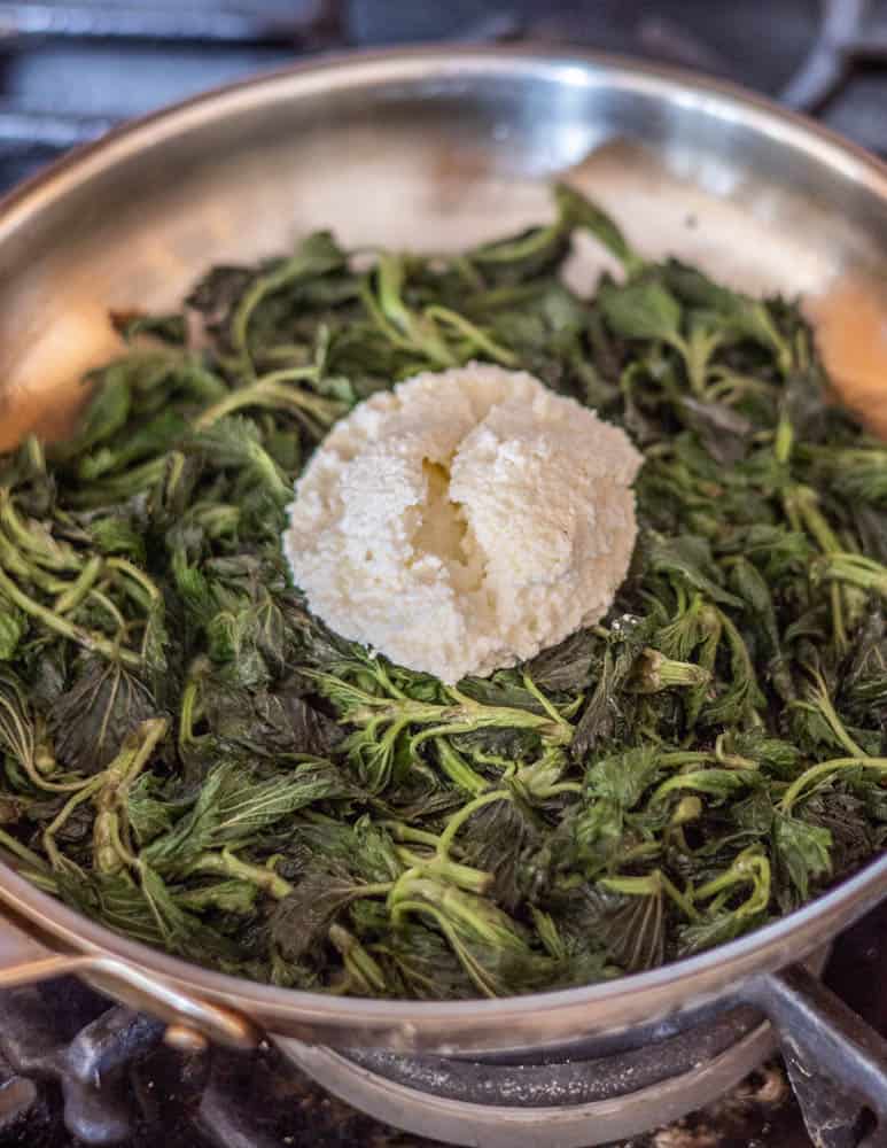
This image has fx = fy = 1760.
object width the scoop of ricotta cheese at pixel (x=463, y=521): 3.5 inches.
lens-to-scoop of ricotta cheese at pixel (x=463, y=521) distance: 17.8 inches.
